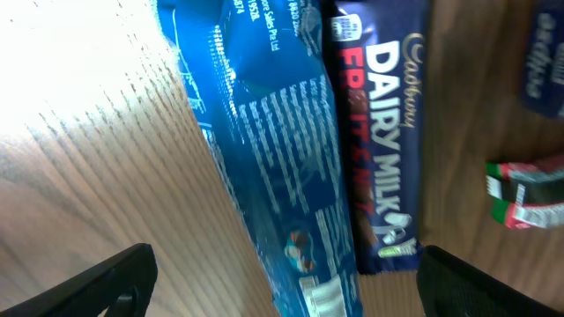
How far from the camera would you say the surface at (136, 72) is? 11.4 centimetres
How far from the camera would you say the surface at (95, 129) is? 12.9 centimetres
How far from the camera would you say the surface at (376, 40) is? 9.0 centimetres
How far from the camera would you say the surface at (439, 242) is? 16.9 centimetres
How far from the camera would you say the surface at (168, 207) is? 15.4 centimetres
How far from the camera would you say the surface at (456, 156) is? 13.7 centimetres
